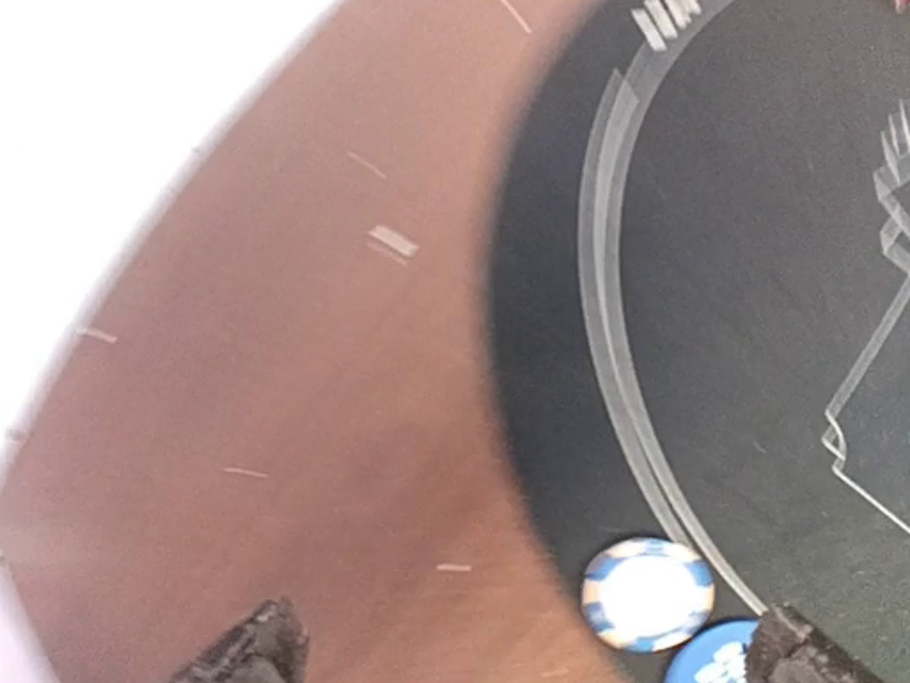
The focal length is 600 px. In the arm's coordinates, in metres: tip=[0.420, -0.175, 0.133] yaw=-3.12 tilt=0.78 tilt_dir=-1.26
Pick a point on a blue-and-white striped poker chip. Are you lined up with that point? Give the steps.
Blue-and-white striped poker chip: pixel (650, 586)
Spot straight below the gripper: (612, 581)
Offset right in the image ≈ 0.014 m
Offset up in the image ≈ -0.001 m
Image right, in the arm's axes = (cos(yaw), sin(yaw)) = (cos(-3.12), sin(-3.12)) = (-1.000, -0.022)
Image up, in the arm's axes = (-sin(yaw), cos(yaw)) = (0.022, -1.000)
Move = offset right · image right + offset up · image up = 0.014 · (-1.000, -0.022) + (-0.001) · (0.022, -1.000) = (-0.014, 0.001) m
Target = tip + move = (0.420, -0.175) + (-0.014, 0.001) = (0.406, -0.174) m
Length of the move = √((-0.014)² + 0.001²) = 0.014 m
Lined up (within 0.02 m)? 0.014 < 0.02, so yes
